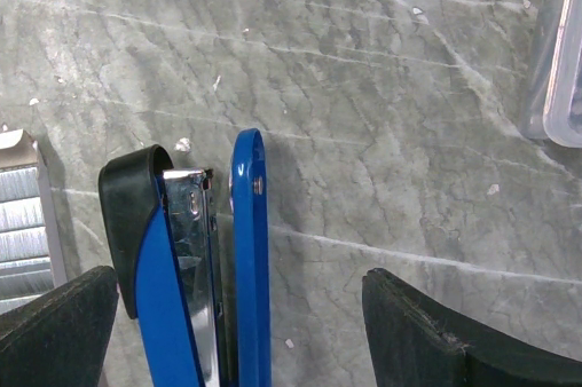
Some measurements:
Prompt: Would moving the gripper 1.9 centimeters in its pointing direction leave it still before the blue stapler?
A) Yes
B) No
Response: B

Prompt: How far sideways must you move the gripper to be aligned with the blue stapler?
Response: Left 1.4 centimeters.

